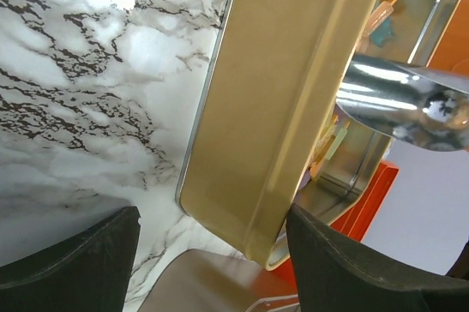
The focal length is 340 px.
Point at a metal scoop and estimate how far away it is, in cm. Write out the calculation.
Pixel: (435, 110)
Edges: (411, 143), (426, 68)
Apparent span = sqrt((426 - 411)**2 + (143 - 68)**2) = 76 px
True span ~ 4.3 cm
Depth = focal length * true span / apparent span = 340 * 4.3 / 76 = 19.2 cm
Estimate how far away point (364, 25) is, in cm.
11.0
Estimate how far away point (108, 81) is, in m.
0.112
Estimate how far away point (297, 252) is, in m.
0.118
